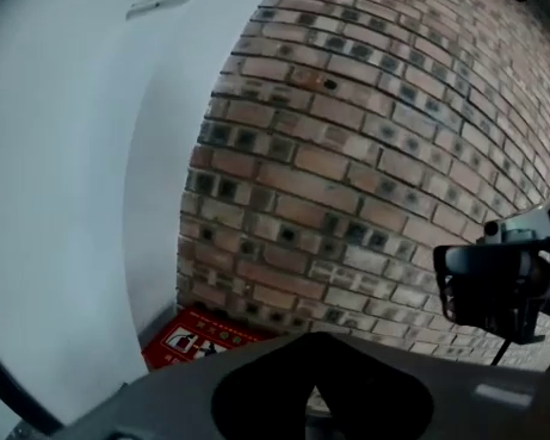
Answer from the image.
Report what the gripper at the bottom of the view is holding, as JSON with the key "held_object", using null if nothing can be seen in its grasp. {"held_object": null}
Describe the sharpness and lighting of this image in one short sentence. The image is somewhat soft and dimly lit, with the dark parts in the foreground lacking detail.
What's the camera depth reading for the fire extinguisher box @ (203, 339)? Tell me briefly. Around 0.397 m.
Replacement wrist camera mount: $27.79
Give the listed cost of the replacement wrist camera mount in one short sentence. The replacement wrist camera mount costs $27.79.
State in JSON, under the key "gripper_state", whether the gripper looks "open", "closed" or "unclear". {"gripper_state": "unclear"}
